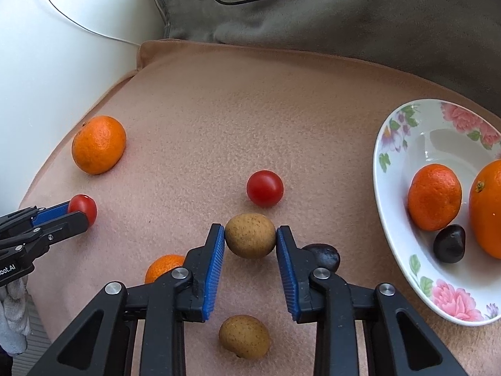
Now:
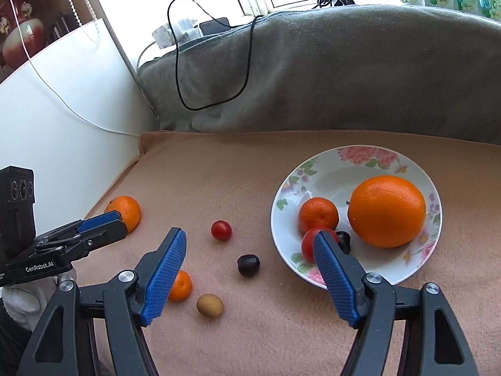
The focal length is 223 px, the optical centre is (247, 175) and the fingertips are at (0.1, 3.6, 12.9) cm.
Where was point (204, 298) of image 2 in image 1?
[234, 324]
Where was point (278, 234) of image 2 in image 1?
[388, 216]
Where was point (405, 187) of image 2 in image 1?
out of view
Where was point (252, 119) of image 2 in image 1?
[315, 31]
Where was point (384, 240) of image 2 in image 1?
out of view
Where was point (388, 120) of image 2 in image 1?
[482, 90]
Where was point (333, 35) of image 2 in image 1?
out of view
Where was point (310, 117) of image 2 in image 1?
[398, 50]
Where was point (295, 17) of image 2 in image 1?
out of view
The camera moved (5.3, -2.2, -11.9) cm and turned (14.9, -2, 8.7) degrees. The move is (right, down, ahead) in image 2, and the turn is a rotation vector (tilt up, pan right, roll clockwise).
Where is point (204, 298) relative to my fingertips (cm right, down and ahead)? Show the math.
Match in image 1: (234, 324)
Lens distortion: large, but it mostly cancels out here
Corrected for the turn = (234, 324) rotated by (-14.9, 2, -8.7) degrees = (273, 428)
Disparity in y = 428 - 298 = 130 px
Pixels from centre = 428 - 175 = 253 px
Depth = (focal length × move down - pixels from centre × move ahead) / disparity = (223 × (-2.2) - 253 × (-11.9)) / 130 = (-490.6 - (-3010.7)) / 130 = 2520.1 / 130 = 19.4 cm
Right of the camera ≈ -4.3 cm
Down from the camera ≈ 12.3 cm
From the fingertips = (right, down, depth) - fingertips = (-4.3, 12.3, 19.4) - (0.1, 3.6, 12.9) = (-4.4, 8.7, 6.5) cm
Would the fingertips close on that exact spot? no
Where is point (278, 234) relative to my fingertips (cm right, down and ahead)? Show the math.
Match in image 1: (388, 216)
Lens distortion: too large to triangulate
Depth ≈ 20.8 cm
Right of the camera ≈ 3.0 cm
Down from the camera ≈ 5.7 cm
From the fingertips = (right, down, depth) - fingertips = (3.0, 5.7, 20.8) - (0.1, 3.6, 12.9) = (2.9, 2.1, 7.9) cm
Would the fingertips close on that exact spot? no
